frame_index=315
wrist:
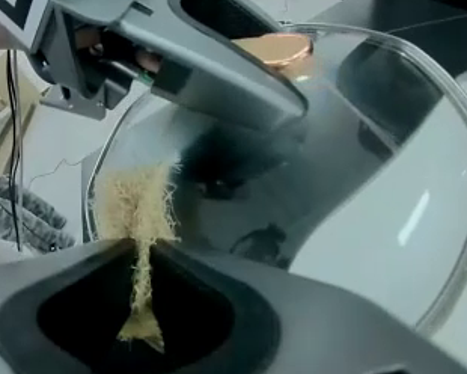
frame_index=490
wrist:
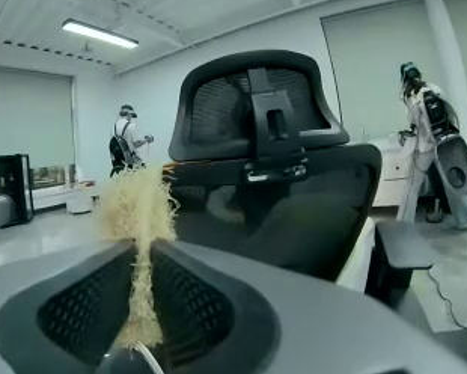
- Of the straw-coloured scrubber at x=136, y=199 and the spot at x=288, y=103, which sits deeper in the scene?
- the spot at x=288, y=103
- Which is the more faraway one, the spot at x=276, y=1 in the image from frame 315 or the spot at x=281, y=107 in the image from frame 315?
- the spot at x=276, y=1 in the image from frame 315
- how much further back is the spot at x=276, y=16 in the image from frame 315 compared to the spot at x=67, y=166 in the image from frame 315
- approx. 0.42 metres
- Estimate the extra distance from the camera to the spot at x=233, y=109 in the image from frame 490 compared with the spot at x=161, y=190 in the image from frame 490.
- approx. 0.28 metres
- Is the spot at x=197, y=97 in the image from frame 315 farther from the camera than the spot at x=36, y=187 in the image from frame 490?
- no
